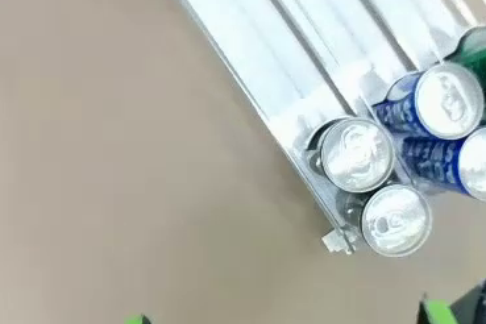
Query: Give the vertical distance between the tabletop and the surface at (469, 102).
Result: It's 5.6 inches up.
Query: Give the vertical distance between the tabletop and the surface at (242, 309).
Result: It's 0.0 inches up.
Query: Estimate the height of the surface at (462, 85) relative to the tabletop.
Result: Its height is 5.6 inches.
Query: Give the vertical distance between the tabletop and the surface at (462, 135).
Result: Its height is 5.7 inches.
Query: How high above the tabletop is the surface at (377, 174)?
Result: It's 5.0 inches up.
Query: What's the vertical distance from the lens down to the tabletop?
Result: It's 17.6 inches up.
